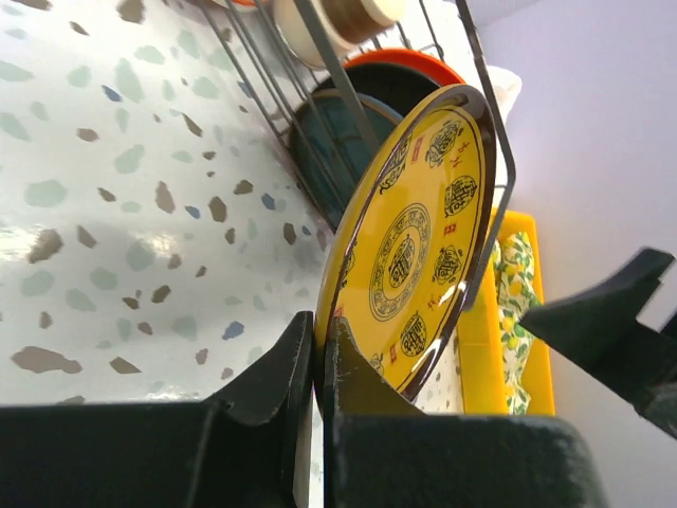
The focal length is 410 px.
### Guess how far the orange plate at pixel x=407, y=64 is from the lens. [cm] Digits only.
30.2

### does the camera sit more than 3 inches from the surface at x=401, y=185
Yes.

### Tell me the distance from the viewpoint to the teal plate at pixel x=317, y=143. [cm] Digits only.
30.0

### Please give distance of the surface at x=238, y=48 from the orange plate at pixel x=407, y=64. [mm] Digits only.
137

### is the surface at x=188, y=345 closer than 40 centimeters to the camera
Yes.

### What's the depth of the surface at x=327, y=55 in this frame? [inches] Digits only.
9.3

